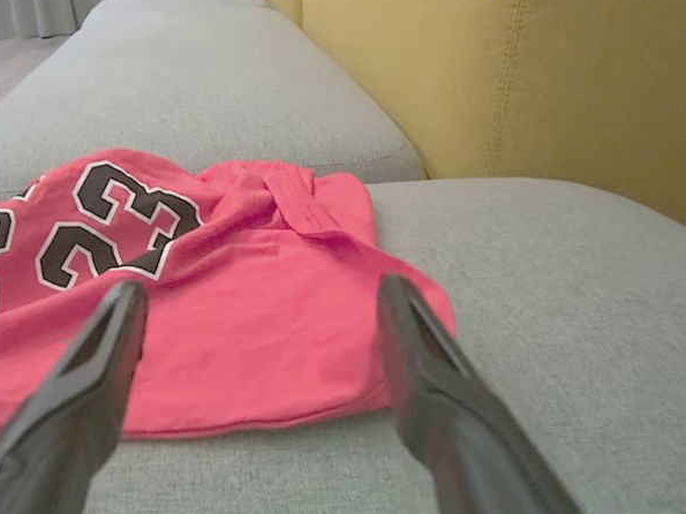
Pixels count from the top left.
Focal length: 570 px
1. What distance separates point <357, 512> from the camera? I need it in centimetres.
19.7 centimetres
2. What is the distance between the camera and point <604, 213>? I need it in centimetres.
43.2 centimetres
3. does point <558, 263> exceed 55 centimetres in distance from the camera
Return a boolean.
false
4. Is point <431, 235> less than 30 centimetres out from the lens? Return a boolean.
false
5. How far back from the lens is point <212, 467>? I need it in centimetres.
20.4 centimetres
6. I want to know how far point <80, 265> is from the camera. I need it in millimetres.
290 millimetres
